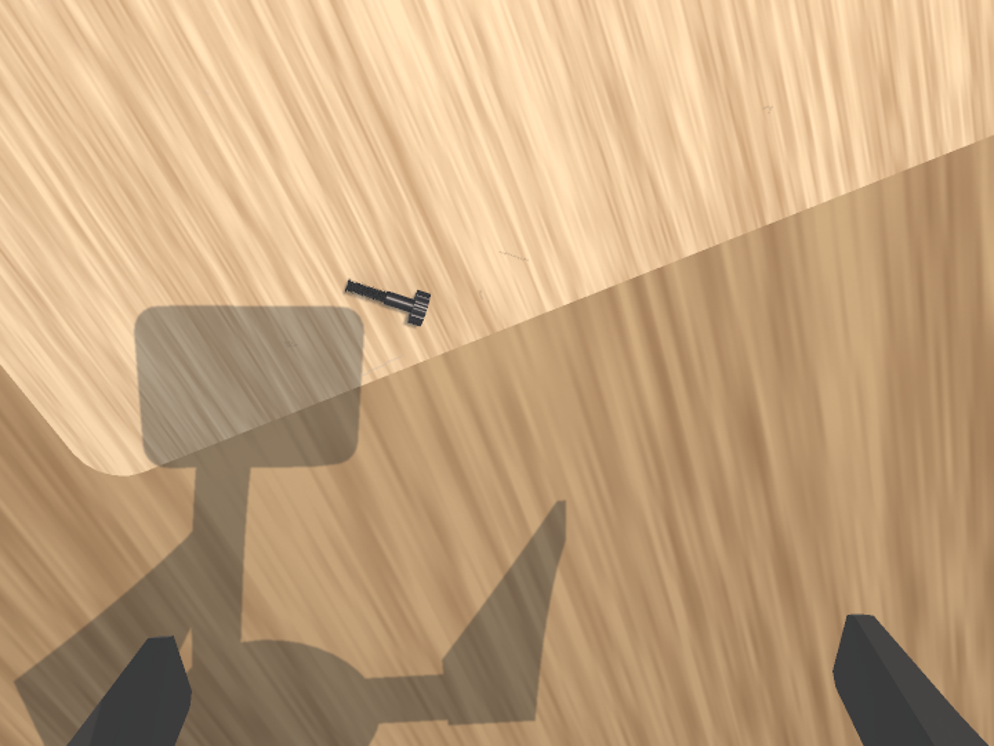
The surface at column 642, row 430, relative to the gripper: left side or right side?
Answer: Going by the photo, right.
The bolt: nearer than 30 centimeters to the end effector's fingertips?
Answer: yes
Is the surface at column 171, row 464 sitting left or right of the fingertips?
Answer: Left!
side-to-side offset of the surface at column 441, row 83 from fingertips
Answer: For the surface at column 441, row 83: 1.5 centimeters left.
